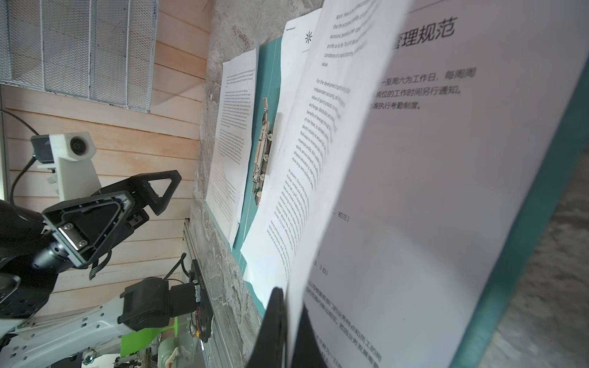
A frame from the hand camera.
Where along the depth axis is the surface at (296, 340), counting from the camera?
6.4 centimetres
distance from camera to the surface at (202, 144)?
59.5 centimetres
Let me know the depth of the surface at (499, 153).
9.0 centimetres
Please compute the straight-line distance between the surface at (466, 268) and the surface at (296, 340).
9.1 centimetres
Find which of the surface at (485, 21) and the surface at (396, 111) lies farther from the camera.
The surface at (396, 111)
Tell me how far into the scene the surface at (466, 268) sits, measured from the camera.
9.8 centimetres
